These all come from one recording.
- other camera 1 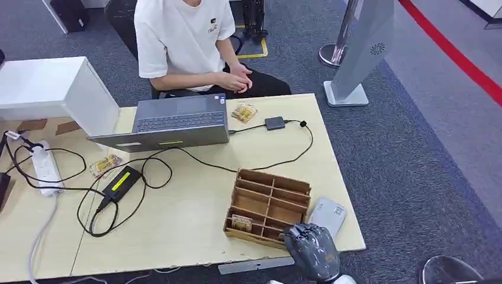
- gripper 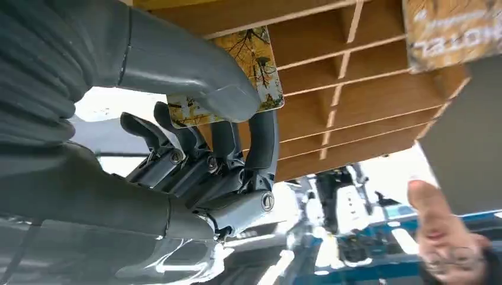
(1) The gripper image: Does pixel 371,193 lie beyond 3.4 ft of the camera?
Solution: yep
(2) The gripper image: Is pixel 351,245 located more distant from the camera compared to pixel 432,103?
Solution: yep
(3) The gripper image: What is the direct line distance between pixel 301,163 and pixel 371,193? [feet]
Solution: 7.3 ft
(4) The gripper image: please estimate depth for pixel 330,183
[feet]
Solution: 7.1 ft
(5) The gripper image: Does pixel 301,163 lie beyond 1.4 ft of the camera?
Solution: nope
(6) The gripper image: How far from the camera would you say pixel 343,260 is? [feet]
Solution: 6.8 ft
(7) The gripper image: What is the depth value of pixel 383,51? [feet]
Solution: 0.5 ft
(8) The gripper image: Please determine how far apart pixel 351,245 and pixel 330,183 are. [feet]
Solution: 1.7 ft
